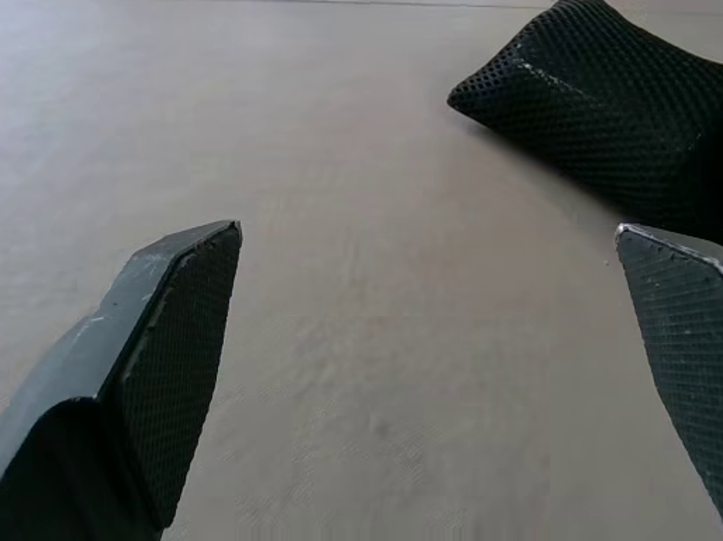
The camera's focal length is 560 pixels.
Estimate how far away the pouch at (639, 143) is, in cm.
20.9
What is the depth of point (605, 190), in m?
0.21
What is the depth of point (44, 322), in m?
0.12
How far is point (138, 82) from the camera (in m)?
0.19
